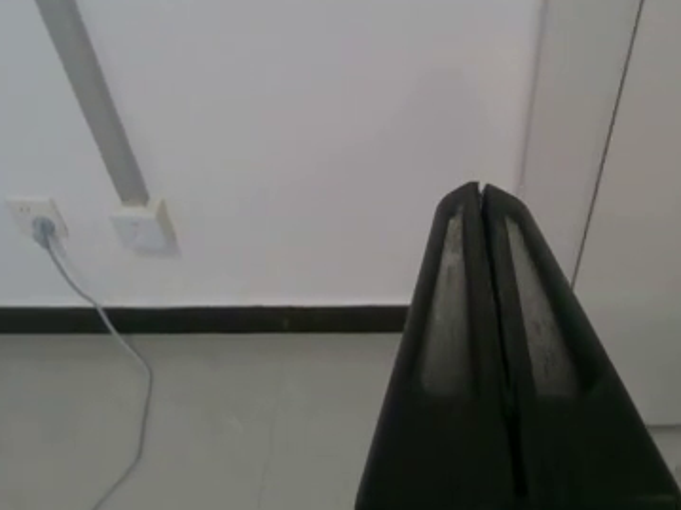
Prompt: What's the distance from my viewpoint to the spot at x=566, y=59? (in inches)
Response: Close to 20.5 inches.

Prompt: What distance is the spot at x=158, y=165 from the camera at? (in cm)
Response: The camera is 80.7 centimeters from the spot at x=158, y=165.

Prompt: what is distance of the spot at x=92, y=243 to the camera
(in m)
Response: 0.919 meters from the camera.

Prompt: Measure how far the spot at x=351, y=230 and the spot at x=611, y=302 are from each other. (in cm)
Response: It comes to 39.4 centimeters.

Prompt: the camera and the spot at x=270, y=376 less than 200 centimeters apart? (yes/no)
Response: yes

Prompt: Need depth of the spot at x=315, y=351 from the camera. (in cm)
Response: Approximately 99.2 centimeters.

